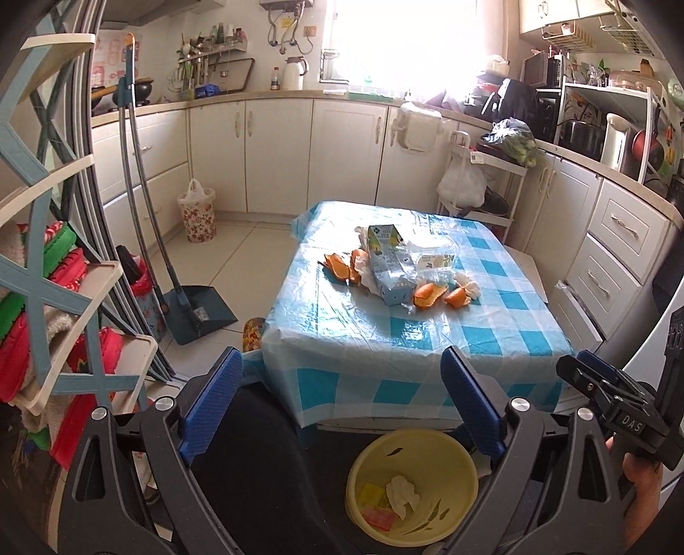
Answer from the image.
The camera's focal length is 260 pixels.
Q1. Find the milk carton. Give the pixel, then the depth in inches.
A1. (x=389, y=265), 14.9 in

Q2. Point to a floral waste basket, then give the depth in inches.
A2. (x=197, y=211), 46.8 in

Q3. Which of point (x=335, y=476) and the blue-checked tablecloth near (x=427, y=338) is at the greater distance from the camera?
A3. point (x=335, y=476)

Q4. What distance separates point (x=202, y=197) from point (x=299, y=124), in inches?
A4. 24.3

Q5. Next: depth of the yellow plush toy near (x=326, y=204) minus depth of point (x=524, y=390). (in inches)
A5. Not visible

